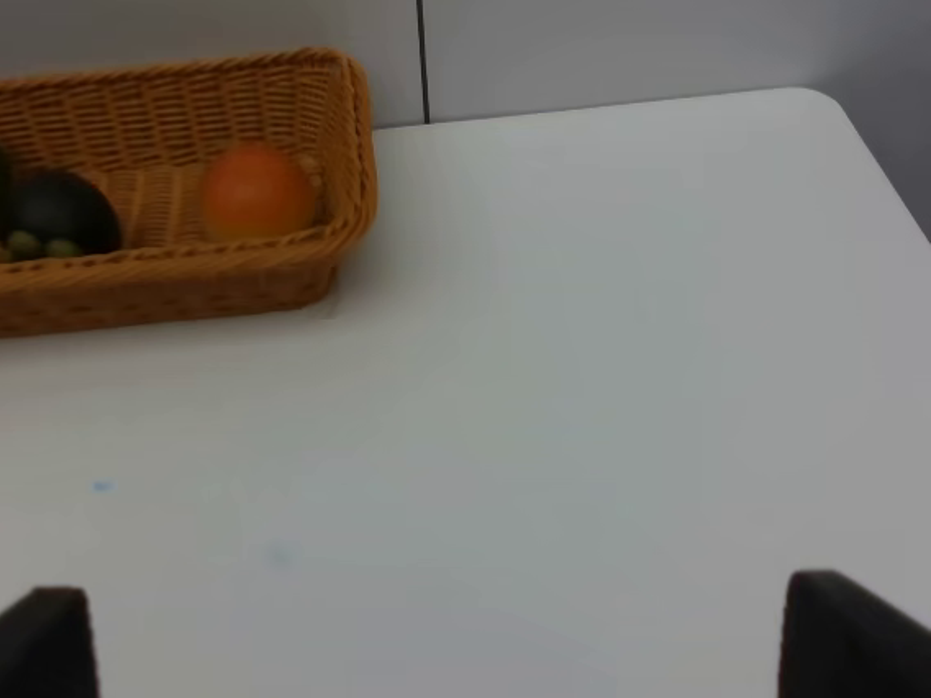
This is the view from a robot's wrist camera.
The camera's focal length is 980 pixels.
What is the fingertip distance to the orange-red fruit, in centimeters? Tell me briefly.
About 44.9 centimeters.

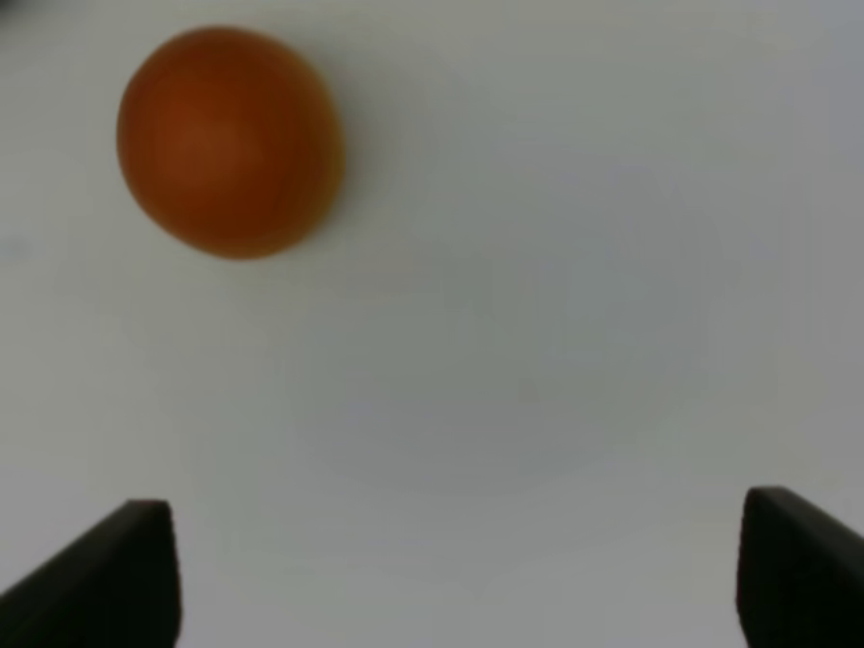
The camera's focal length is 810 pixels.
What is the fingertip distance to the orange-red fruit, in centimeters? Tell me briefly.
About 14.8 centimeters.

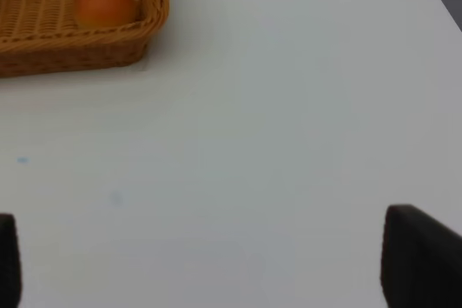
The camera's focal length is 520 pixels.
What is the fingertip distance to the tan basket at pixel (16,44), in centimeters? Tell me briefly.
About 41.0 centimeters.

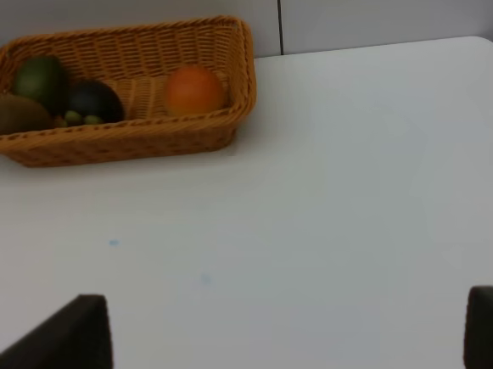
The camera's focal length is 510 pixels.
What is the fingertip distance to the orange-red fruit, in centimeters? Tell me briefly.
About 44.9 centimeters.

